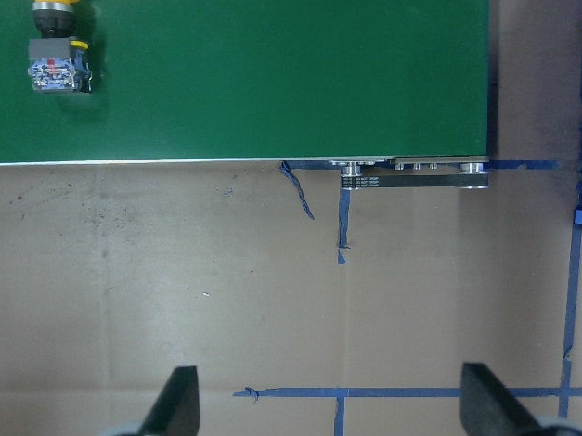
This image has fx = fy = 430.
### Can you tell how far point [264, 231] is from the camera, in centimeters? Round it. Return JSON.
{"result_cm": 44}

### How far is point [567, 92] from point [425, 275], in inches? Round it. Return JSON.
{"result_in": 9}

